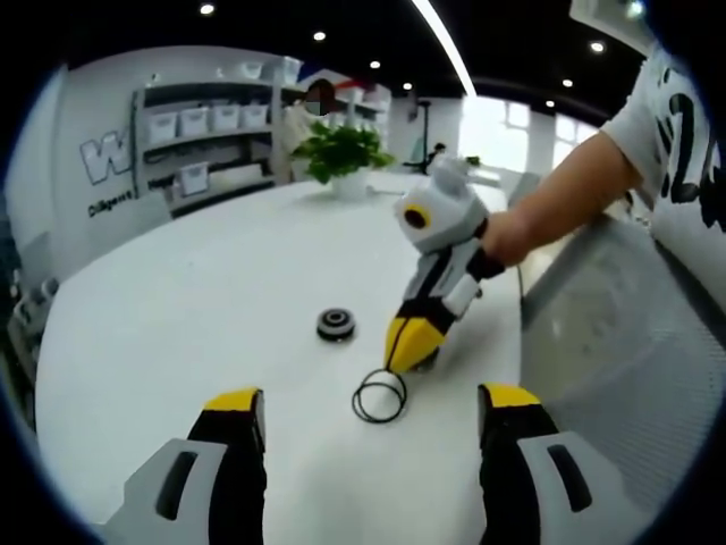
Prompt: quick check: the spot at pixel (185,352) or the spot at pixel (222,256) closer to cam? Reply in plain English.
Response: It looks like the spot at pixel (185,352) is nearer.

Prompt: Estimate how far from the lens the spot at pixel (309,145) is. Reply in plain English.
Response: 0.773 m from the camera.

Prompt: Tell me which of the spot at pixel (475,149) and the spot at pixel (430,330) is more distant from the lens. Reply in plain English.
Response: I'd go with the spot at pixel (475,149).

